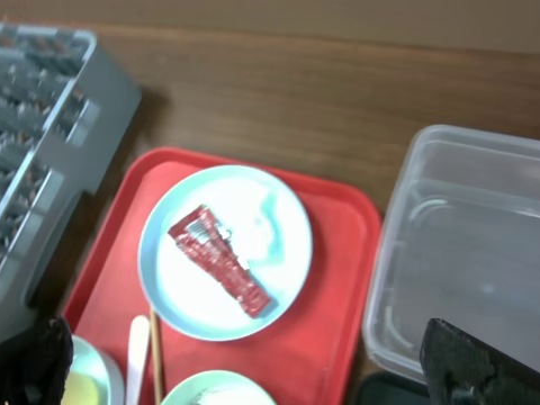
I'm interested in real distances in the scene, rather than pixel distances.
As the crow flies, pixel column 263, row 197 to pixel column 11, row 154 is 35.9 centimeters.
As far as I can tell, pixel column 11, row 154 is 47.2 centimeters from the camera.
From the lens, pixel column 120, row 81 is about 45.0 centimeters away.
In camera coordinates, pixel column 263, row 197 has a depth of 39.3 centimeters.
